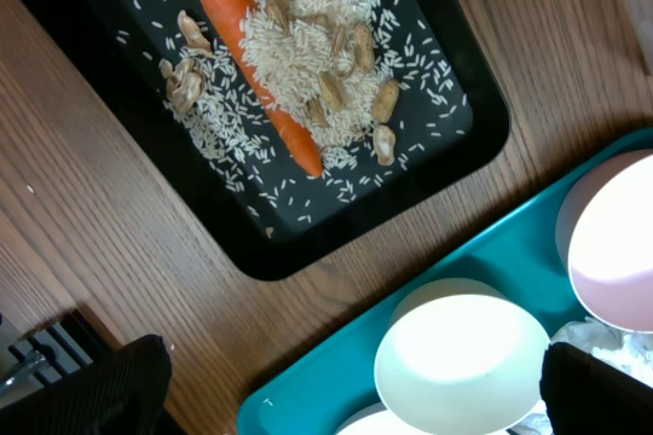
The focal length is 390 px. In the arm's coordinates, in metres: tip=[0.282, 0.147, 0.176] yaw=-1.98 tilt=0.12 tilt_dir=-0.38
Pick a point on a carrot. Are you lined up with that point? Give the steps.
Carrot: pixel (298, 138)
Where the gripper would land: (356, 179)
Gap right in the image: about -0.037 m
Gap up in the image: about 0.030 m
Image right, in the arm's axes = (cos(yaw), sin(yaw)) = (cos(-1.98), sin(-1.98)) = (-0.398, -0.917)
Image up, in the arm's axes = (-sin(yaw), cos(yaw)) = (0.917, -0.398)
Move = gap right * image right + gap up * image up = -0.037 * (-0.398, -0.917) + 0.030 * (0.917, -0.398) = (0.042, 0.022) m
Goal = tip + move = (0.282, 0.147) + (0.042, 0.022) = (0.324, 0.169) m
Distance to move = sqrt(0.042^2 + 0.022^2) = 0.047 m
Lined up (within 0.02 m)? 0.047 >= 0.02, so no
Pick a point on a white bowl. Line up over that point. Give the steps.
White bowl: pixel (458, 363)
Where the gripper would land: (356, 179)
Gap right in the image: about 0.081 m
Gap up in the image: about -0.145 m
Image right, in the arm's axes = (cos(yaw), sin(yaw)) = (cos(-1.98), sin(-1.98)) = (-0.398, -0.917)
Image up, in the arm's axes = (-sin(yaw), cos(yaw)) = (0.917, -0.398)
Move = gap right * image right + gap up * image up = 0.081 * (-0.398, -0.917) + (-0.145) * (0.917, -0.398) = (-0.165, -0.017) m
Goal = tip + move = (0.282, 0.147) + (-0.165, -0.017) = (0.117, 0.130) m
Distance to move = sqrt((-0.165)^2 + (-0.017)^2) = 0.166 m
Already lined up (within 0.02 m)? 0.166 >= 0.02, so no
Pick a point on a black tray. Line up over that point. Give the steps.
Black tray: pixel (82, 23)
Where the gripper would land: (356, 179)
Gap right in the image: about -0.162 m
Gap up in the image: about 0.094 m
Image right, in the arm's axes = (cos(yaw), sin(yaw)) = (cos(-1.98), sin(-1.98)) = (-0.398, -0.917)
Image up, in the arm's axes = (-sin(yaw), cos(yaw)) = (0.917, -0.398)
Move = gap right * image right + gap up * image up = -0.162 * (-0.398, -0.917) + 0.094 * (0.917, -0.398) = (0.151, 0.111) m
Goal = tip + move = (0.282, 0.147) + (0.151, 0.111) = (0.433, 0.258) m
Distance to move = sqrt(0.151^2 + 0.111^2) = 0.187 m
Already lined up (within 0.02 m)? 0.187 >= 0.02, so no
